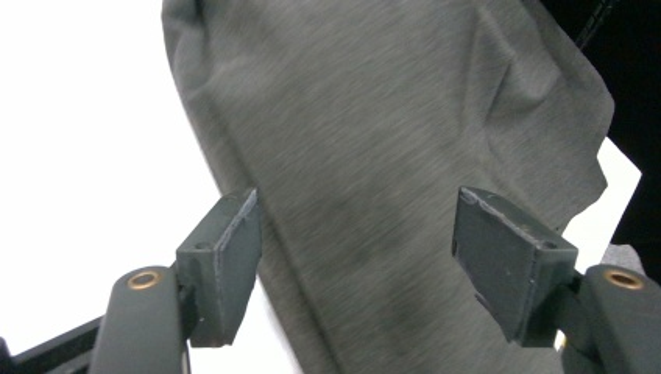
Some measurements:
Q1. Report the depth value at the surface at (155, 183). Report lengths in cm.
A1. 17.9 cm

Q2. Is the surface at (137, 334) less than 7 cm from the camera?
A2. yes

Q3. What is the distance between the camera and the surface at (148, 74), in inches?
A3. 7.8 in

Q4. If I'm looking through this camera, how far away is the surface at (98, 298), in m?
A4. 0.151 m

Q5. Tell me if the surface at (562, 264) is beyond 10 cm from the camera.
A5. no

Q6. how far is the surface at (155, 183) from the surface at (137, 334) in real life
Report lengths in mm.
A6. 143 mm

